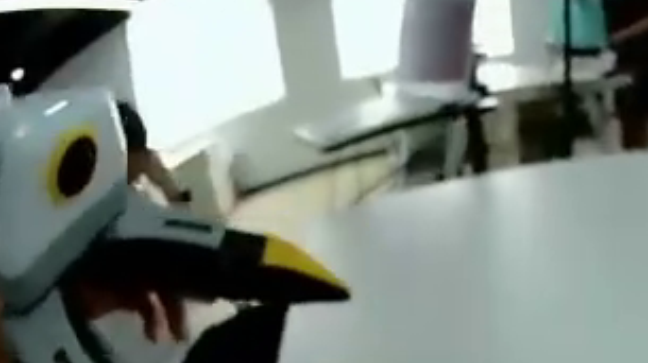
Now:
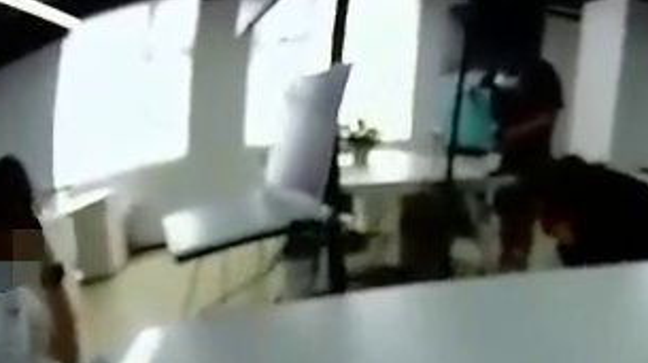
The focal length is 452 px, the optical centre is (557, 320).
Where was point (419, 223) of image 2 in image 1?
[540, 127]
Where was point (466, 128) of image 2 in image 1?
[578, 30]
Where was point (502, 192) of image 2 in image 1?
[621, 91]
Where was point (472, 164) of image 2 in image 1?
[588, 65]
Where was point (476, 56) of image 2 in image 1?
out of view
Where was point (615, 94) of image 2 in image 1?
out of view
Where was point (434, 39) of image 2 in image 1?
out of view
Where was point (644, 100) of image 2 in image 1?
out of view
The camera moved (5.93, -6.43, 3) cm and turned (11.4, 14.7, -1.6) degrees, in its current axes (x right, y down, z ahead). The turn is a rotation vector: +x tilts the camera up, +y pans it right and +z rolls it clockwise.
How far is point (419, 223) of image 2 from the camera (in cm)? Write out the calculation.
Match in image 1: (540, 127)
Lens distortion: too large to triangulate
Depth by eye: about 241.0 cm
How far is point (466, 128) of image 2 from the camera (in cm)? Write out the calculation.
Match in image 1: (578, 30)
Lens distortion: too large to triangulate
Depth by eye: about 161.3 cm
